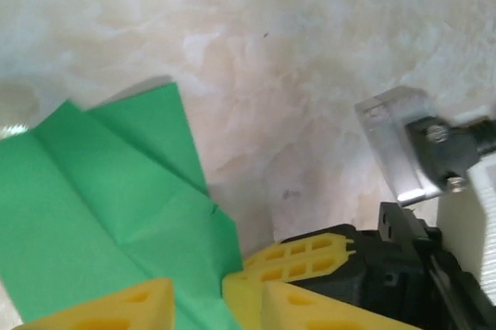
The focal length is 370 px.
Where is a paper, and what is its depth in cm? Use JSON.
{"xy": [80, 217], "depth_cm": 15.2}
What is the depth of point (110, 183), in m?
0.158
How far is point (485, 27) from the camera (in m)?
0.371
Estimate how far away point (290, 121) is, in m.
0.218
